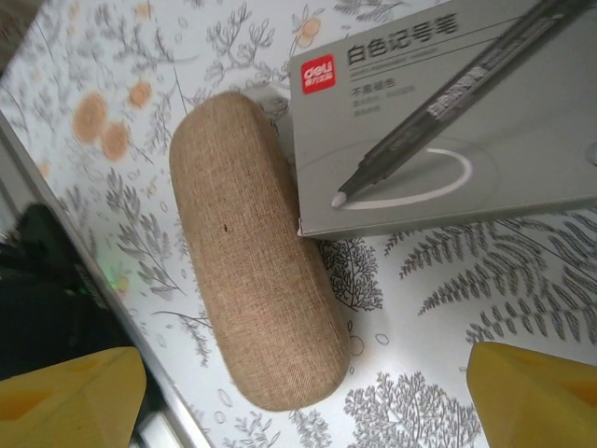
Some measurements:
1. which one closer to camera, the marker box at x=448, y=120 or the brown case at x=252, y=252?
the marker box
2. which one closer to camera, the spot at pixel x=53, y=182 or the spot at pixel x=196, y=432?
the spot at pixel x=196, y=432
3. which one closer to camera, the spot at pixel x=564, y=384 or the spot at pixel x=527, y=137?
the spot at pixel x=564, y=384
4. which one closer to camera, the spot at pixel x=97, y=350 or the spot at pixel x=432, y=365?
the spot at pixel x=432, y=365
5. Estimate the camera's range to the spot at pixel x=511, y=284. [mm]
149 mm
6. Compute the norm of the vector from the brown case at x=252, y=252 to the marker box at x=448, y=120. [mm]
95 mm
